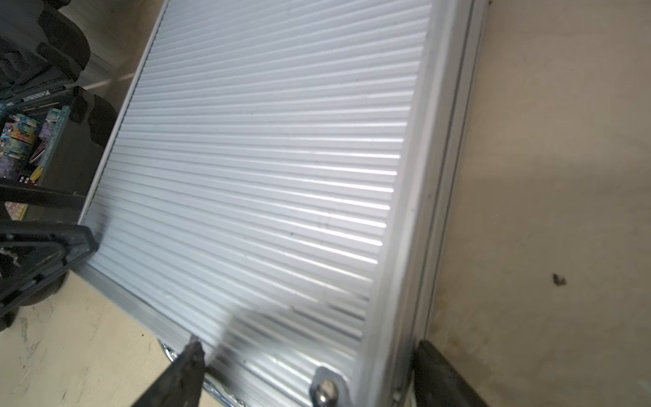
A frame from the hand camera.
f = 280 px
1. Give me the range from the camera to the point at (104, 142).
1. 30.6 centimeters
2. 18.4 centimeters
1
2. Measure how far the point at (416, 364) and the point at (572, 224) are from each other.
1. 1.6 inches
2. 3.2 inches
2
